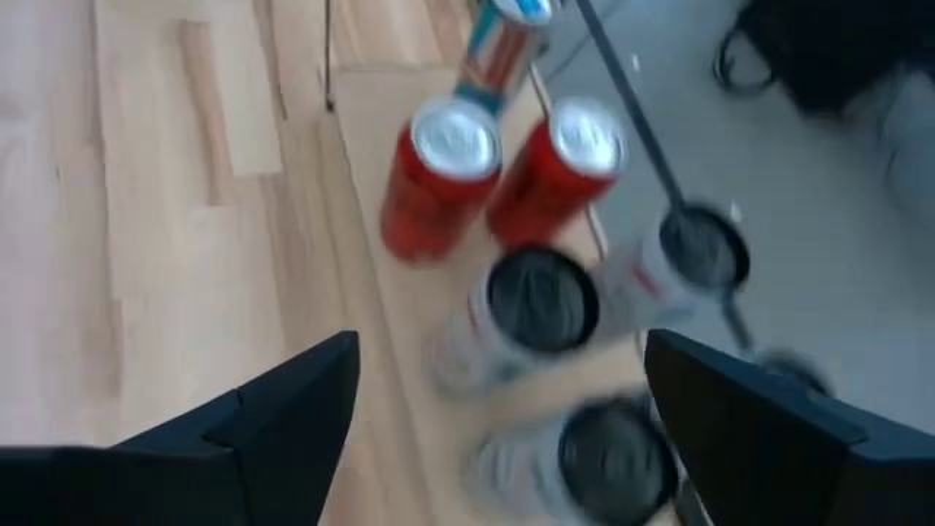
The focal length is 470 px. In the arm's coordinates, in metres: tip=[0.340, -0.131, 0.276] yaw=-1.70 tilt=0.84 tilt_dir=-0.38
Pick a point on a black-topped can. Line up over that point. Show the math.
Black-topped can: at (576, 469)
Where the gripper would land: (377, 445)
Error right in the picture ~ 0.060 m
Error up in the picture ~ -0.024 m
Picture right, in the arm's axes = (cos(yaw), sin(yaw)) = (cos(-1.70), sin(-1.70)) = (-0.129, -0.992)
Picture up, in the arm's axes = (-sin(yaw), cos(yaw)) = (0.992, -0.129)
Move = error right * picture right + error up * picture up = 0.060 * (-0.129, -0.992) + (-0.024) * (0.992, -0.129) = (-0.032, -0.056) m
Target = tip + move = (0.340, -0.131) + (-0.032, -0.056) = (0.308, -0.187) m
Length of the move = sqrt((-0.032)**2 + (-0.056)**2) = 0.064 m
Already lined up (within 0.02 m)? 0.064 >= 0.02, so no
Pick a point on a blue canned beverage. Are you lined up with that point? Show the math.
Blue canned beverage: at (512, 24)
Where the gripper would land: (377, 445)
Error right in the picture ~ 0.048 m
Error up in the picture ~ 0.246 m
Picture right, in the arm's axes = (cos(yaw), sin(yaw)) = (cos(-1.70), sin(-1.70)) = (-0.129, -0.992)
Picture up, in the arm's axes = (-sin(yaw), cos(yaw)) = (0.992, -0.129)
Move = error right * picture right + error up * picture up = 0.048 * (-0.129, -0.992) + 0.246 * (0.992, -0.129) = (0.238, -0.079) m
Target = tip + move = (0.340, -0.131) + (0.238, -0.079) = (0.578, -0.210) m
Length of the move = sqrt(0.238**2 + (-0.079)**2) = 0.251 m
Lined up (within 0.02 m)? 0.251 >= 0.02, so no
